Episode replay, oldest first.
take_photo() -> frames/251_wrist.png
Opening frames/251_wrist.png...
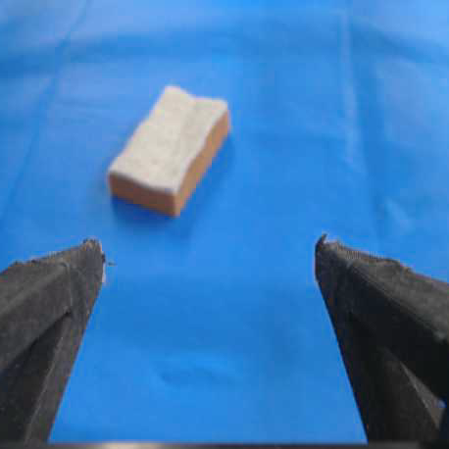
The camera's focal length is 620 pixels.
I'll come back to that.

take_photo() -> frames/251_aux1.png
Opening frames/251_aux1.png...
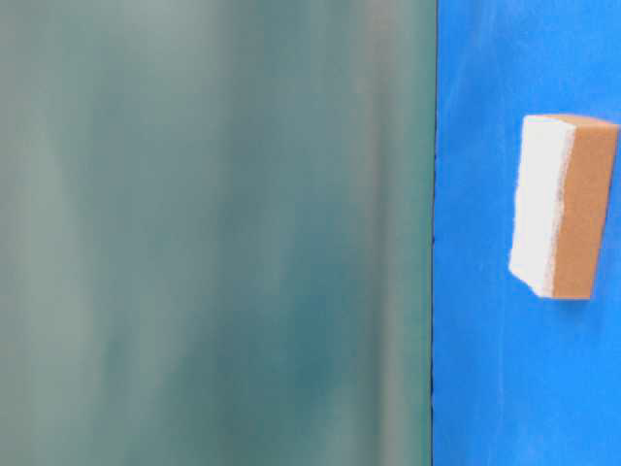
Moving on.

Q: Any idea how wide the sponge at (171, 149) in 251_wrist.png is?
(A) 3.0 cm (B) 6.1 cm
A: (B)
